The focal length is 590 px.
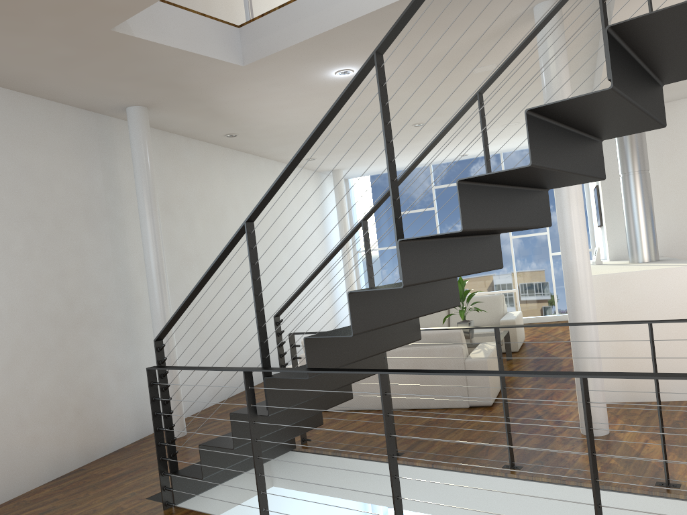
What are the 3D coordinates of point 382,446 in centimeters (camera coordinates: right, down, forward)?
(23, 103, 353)

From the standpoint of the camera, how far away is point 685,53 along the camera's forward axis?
196 centimetres

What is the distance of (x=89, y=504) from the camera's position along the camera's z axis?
3133 millimetres

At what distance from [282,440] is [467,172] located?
6.12 meters

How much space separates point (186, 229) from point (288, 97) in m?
1.51

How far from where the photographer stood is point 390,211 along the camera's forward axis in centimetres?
894

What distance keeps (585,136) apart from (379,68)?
0.86m

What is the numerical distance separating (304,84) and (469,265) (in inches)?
89.7

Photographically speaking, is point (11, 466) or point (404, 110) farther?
point (404, 110)

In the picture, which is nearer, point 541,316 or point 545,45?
point 545,45

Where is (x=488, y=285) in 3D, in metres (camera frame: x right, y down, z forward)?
(2.07, 0.18, 8.50)

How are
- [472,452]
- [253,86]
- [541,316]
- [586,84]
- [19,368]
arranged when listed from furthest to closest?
[541,316] → [586,84] → [253,86] → [19,368] → [472,452]

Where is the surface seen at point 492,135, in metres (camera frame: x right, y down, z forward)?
(1.74, -1.61, 6.96)

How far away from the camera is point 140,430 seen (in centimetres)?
439

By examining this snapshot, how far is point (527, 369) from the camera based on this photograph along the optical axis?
524 cm

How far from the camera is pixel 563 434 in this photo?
3.37 m

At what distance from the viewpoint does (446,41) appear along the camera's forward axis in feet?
12.1

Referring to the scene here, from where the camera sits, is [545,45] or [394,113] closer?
[545,45]

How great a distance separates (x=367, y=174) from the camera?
347 inches

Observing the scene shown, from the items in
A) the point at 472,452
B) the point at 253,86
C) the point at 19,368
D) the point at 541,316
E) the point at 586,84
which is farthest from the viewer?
the point at 541,316

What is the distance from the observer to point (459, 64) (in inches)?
164

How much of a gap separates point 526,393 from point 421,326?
8.57 feet

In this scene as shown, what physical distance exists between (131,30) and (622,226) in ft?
14.9
